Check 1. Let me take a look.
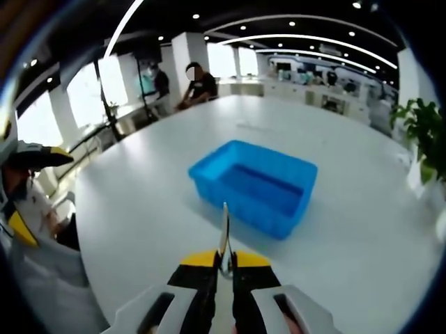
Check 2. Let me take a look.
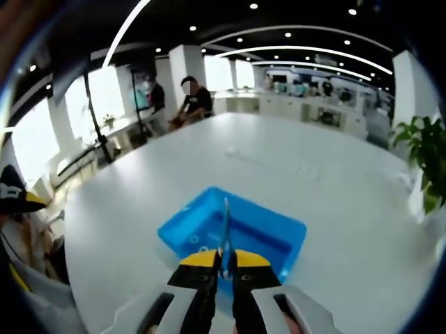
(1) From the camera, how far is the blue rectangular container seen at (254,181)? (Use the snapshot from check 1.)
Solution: About 26.1 cm
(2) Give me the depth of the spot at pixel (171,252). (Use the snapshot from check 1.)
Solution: About 17.3 cm
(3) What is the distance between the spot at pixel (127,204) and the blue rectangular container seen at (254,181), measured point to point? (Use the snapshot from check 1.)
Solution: About 25.7 cm
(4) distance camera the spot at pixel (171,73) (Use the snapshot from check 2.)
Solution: About 275.4 cm
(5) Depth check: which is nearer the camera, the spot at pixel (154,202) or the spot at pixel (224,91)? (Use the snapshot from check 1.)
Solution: The spot at pixel (154,202)
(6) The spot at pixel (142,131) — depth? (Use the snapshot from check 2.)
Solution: About 153.4 cm
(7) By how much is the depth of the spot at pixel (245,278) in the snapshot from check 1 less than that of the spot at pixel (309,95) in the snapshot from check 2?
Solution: 328.9 cm
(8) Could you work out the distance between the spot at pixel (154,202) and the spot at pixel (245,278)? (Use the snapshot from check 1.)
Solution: About 23.2 cm
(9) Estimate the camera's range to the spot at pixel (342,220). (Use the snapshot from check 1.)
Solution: About 17.2 cm
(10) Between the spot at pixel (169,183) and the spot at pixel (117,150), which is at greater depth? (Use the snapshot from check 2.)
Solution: The spot at pixel (117,150)
